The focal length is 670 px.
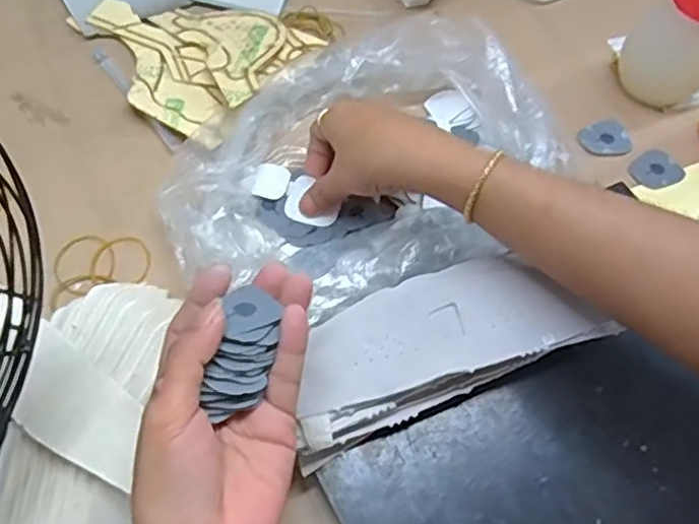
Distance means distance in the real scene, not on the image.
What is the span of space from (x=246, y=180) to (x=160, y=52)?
0.168 metres

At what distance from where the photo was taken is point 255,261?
1.433ft

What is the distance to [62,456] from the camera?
1.146 ft

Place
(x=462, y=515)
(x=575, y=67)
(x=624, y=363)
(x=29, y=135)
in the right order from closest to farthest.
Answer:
(x=462, y=515) → (x=624, y=363) → (x=29, y=135) → (x=575, y=67)

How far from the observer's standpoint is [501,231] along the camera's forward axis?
15.30 inches

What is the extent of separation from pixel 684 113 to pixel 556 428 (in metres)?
0.313

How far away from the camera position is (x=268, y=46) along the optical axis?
559 mm

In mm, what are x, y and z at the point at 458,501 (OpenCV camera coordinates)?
(61, 134, 385)

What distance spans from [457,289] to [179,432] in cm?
19.8

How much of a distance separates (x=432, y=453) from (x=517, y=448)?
51mm

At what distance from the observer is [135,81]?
0.539 metres

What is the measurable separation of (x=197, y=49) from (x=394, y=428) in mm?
356

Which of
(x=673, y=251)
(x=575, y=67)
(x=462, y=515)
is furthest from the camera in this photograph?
(x=575, y=67)

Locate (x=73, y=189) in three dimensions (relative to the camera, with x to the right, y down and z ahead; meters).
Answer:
(-0.206, -0.054, 0.487)

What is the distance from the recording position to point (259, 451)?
1.013ft

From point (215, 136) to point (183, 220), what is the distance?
0.313 ft

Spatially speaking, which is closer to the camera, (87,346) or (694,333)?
(694,333)

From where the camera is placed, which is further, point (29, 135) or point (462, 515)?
point (29, 135)

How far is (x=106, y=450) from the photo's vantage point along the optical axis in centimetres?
35.3

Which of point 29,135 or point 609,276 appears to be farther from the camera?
point 29,135

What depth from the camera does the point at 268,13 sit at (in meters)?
0.590

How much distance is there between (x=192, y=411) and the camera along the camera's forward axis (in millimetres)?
287

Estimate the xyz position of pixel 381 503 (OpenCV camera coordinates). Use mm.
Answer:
(17, 135, 381)
